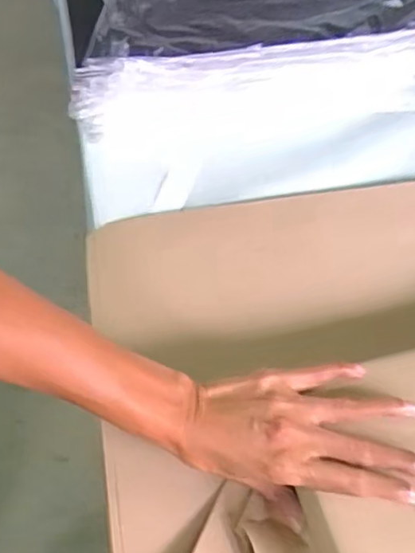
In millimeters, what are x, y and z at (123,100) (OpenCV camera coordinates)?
(-85, -174, 564)

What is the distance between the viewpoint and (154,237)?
536mm

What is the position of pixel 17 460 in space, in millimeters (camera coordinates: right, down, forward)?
(-438, 426, 1215)

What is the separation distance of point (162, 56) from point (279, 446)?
396mm

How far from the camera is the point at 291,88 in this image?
1.932 ft

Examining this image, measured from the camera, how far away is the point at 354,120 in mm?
619

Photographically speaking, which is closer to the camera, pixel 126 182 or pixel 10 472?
pixel 126 182

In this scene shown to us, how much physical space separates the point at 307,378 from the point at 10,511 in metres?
1.042

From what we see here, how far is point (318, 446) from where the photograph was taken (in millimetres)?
358

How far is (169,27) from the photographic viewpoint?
0.585m

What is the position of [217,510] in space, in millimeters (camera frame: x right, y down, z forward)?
(7, 170, 394)

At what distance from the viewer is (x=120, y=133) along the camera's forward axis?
589mm

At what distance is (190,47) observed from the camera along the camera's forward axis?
591 mm

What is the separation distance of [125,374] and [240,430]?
3.35 inches

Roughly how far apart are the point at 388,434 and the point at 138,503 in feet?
0.589

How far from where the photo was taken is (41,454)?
121.7 cm

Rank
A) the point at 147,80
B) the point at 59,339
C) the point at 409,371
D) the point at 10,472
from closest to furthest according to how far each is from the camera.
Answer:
the point at 59,339, the point at 409,371, the point at 147,80, the point at 10,472

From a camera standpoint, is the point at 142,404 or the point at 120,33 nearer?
the point at 142,404

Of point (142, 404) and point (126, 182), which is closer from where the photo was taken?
point (142, 404)

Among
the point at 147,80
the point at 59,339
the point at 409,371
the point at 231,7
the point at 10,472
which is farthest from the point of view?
the point at 10,472

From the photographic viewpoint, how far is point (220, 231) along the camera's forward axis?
534 millimetres

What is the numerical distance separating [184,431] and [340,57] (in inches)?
16.61

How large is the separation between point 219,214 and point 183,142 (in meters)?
0.110
